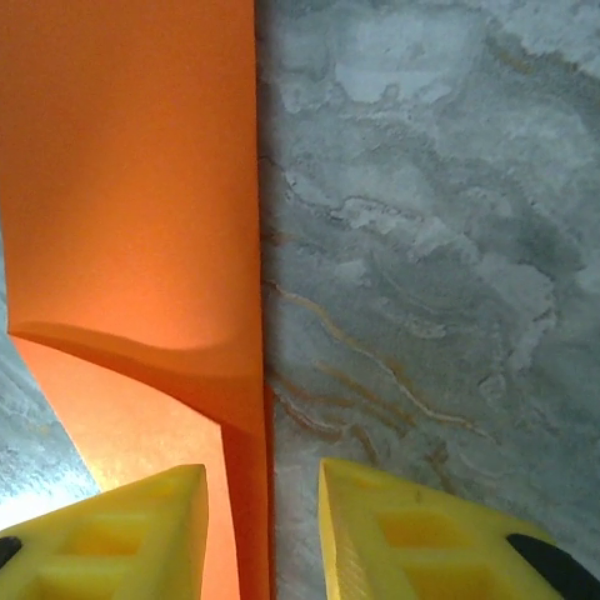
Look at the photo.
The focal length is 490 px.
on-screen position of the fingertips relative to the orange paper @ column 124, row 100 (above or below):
below
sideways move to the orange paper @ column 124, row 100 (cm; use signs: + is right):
-3.3
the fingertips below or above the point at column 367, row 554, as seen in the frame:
above
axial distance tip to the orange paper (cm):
5.7
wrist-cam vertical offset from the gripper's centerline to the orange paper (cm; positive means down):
-6.6
